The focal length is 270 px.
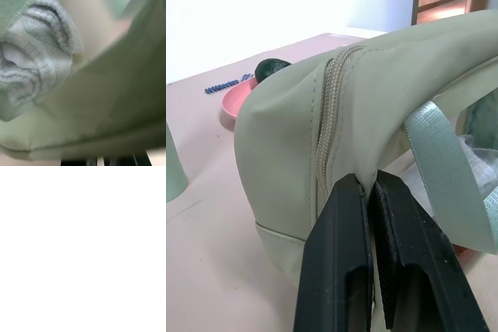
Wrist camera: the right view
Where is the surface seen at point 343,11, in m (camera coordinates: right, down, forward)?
(0.039, -0.493, 0.866)

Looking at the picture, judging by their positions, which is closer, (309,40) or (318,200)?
(318,200)

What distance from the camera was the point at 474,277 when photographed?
0.20 m

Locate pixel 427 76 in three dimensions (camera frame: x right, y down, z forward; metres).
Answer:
(0.036, -0.034, 0.102)

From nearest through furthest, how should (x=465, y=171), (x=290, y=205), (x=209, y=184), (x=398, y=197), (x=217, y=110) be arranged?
(x=398, y=197) < (x=465, y=171) < (x=290, y=205) < (x=209, y=184) < (x=217, y=110)

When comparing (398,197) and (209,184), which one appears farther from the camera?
(209,184)

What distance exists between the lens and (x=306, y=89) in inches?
4.33

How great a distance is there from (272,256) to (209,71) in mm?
607

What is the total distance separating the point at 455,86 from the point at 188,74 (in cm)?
64.2

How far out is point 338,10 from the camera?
849 millimetres

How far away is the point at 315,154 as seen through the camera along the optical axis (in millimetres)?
116

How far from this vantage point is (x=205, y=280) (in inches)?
8.29

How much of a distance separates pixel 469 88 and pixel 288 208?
0.10 metres

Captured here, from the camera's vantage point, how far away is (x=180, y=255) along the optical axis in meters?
0.23

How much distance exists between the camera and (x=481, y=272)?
197 mm

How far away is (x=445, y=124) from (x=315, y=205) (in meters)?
0.07

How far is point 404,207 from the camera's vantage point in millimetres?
71

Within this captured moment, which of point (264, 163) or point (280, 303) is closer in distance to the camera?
point (264, 163)

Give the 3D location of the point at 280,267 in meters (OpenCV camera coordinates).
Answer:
(-0.029, 0.059, 0.158)

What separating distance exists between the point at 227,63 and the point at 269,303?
62.7 centimetres

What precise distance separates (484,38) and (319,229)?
0.12 meters

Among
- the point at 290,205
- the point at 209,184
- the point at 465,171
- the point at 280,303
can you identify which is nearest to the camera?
the point at 465,171

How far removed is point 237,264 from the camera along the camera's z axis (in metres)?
0.22
